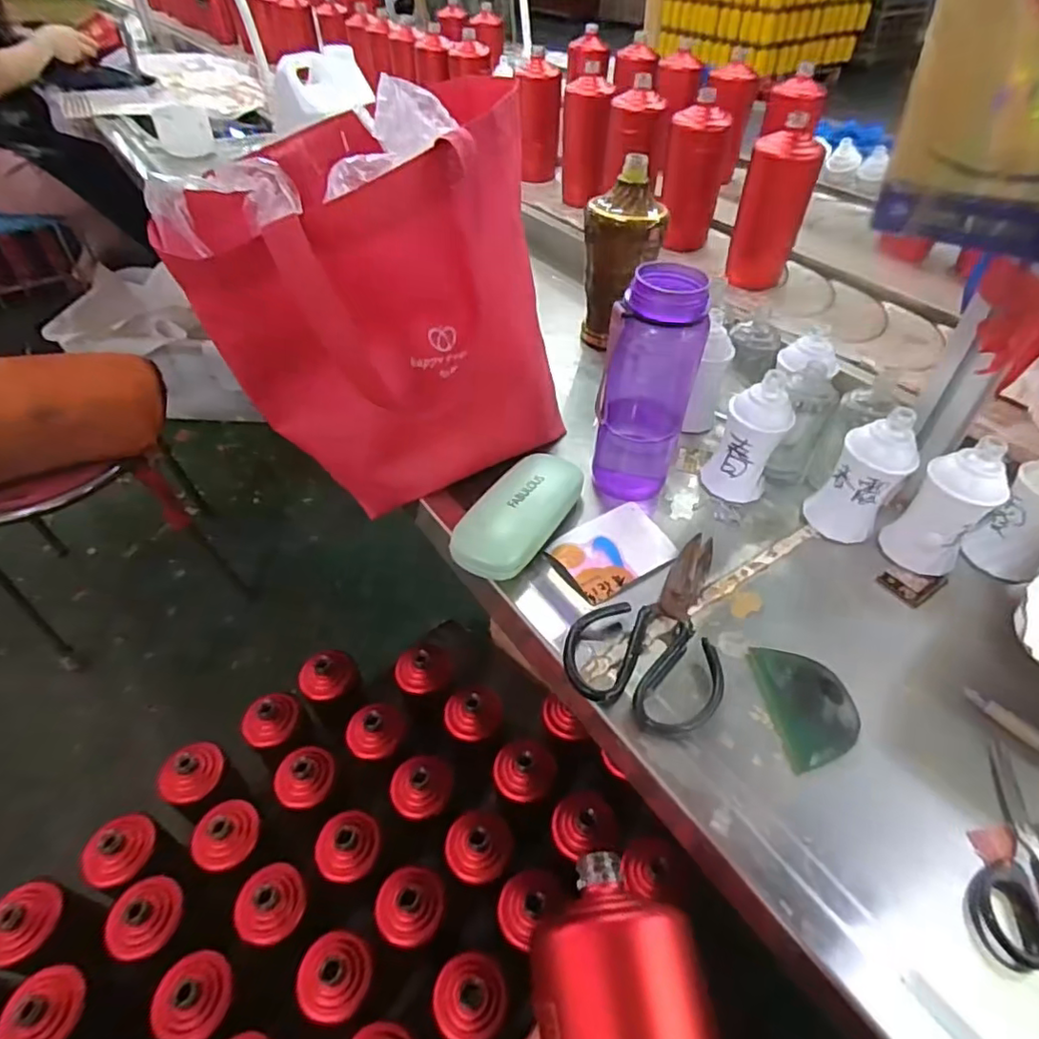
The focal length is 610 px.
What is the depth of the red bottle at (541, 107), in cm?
109.0
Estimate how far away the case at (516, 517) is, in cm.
52.0
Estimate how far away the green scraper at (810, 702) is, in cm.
42.1
